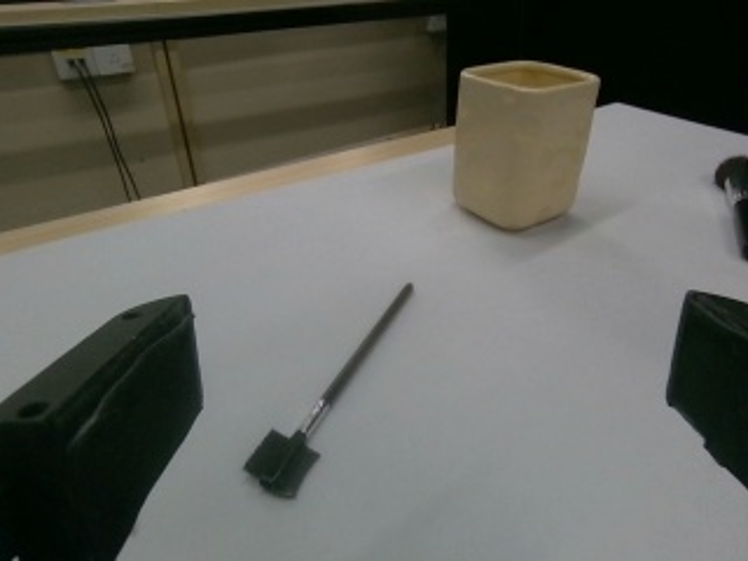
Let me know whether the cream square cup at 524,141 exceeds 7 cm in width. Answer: yes
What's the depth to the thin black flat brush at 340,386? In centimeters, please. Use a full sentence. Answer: In this image, the depth of the thin black flat brush at 340,386 is roughly 25.8 cm.
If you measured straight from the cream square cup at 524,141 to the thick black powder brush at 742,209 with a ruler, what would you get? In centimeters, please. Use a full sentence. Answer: Going straight from the cream square cup at 524,141 to the thick black powder brush at 742,209 covers 19.7 cm.
